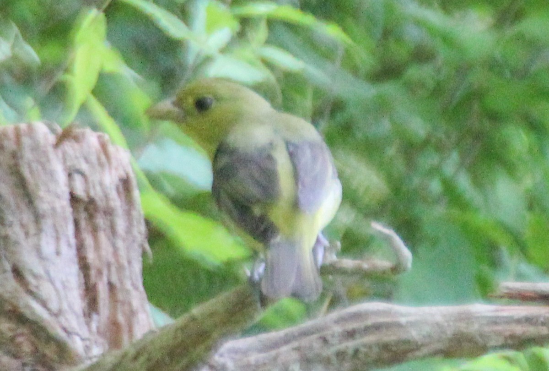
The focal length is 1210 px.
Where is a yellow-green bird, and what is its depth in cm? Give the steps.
Position in the image: (264, 177)
Endpoints: (205, 79), (320, 289)
Apparent size = √((320 - 205)² + (289 - 79)²) = 239 px
True size ≈ 10.4 cm
Distance = focal length × true size / apparent size = 1210 × 10.4 / 239 = 52.7 cm
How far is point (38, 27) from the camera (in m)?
0.721
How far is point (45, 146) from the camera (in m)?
0.537
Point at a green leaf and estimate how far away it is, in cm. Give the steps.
Position in the image: (84, 61)
Endpoints: (69, 122), (96, 10)
Apparent size = √((96 - 69)² + (122 - 10)²) = 115 px
True size ≈ 5.2 cm
Distance = focal length × true size / apparent size = 1210 × 5.2 / 115 = 54.7 cm
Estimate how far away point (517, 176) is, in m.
0.726
